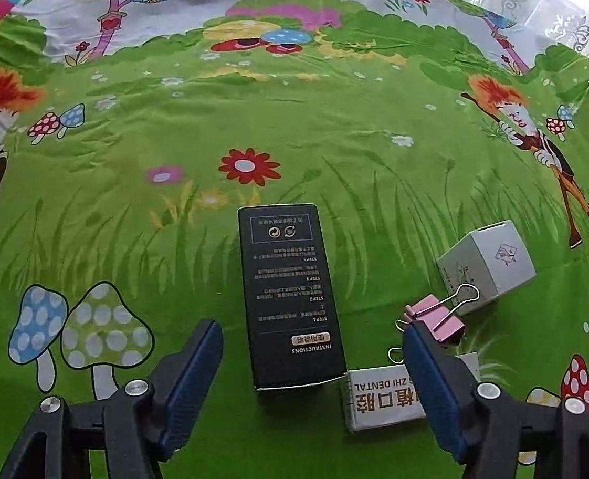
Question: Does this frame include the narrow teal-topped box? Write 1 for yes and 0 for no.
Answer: 0

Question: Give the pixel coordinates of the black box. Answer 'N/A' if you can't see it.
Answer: <291, 295>

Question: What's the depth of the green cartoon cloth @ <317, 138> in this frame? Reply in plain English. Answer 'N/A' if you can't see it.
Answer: I'd say 23.7 centimetres.

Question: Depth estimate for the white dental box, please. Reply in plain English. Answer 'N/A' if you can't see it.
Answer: Depth: 14.0 centimetres.

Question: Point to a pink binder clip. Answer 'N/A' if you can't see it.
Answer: <438, 322>

